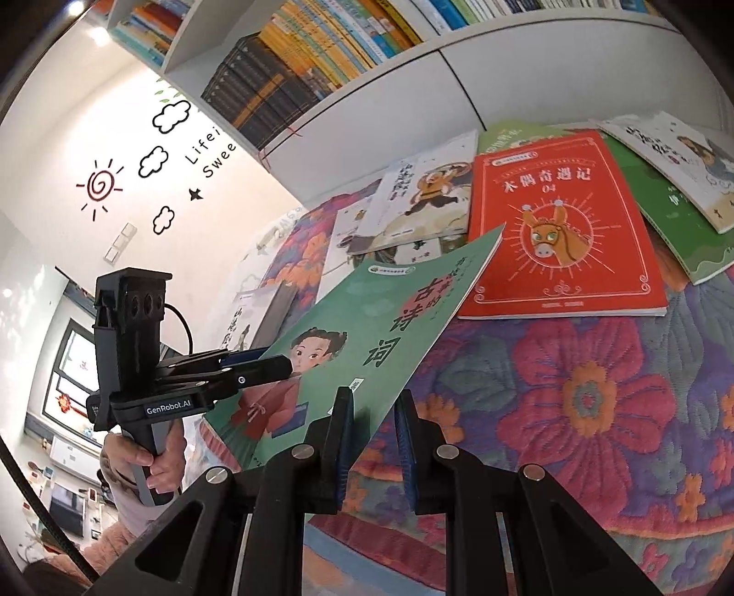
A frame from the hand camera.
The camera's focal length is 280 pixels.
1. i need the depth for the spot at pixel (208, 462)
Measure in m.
0.325 metres from the camera.
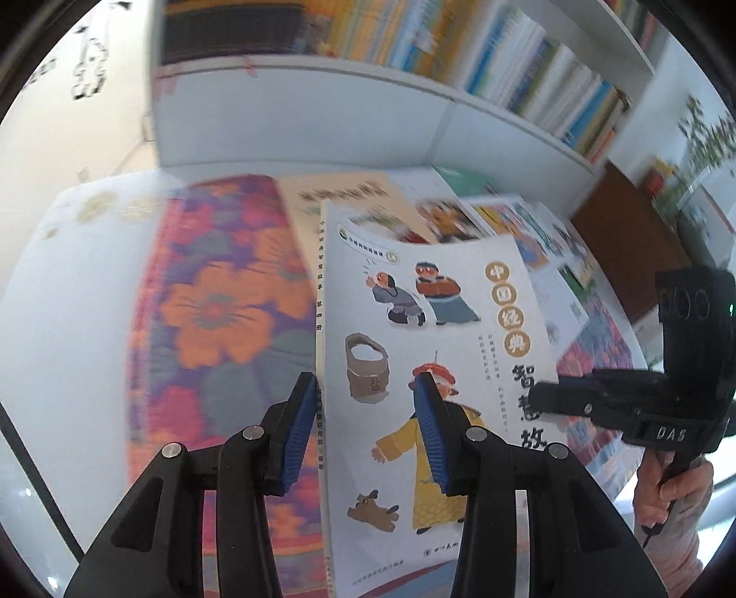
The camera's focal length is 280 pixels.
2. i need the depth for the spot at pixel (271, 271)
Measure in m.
0.279 metres from the camera.
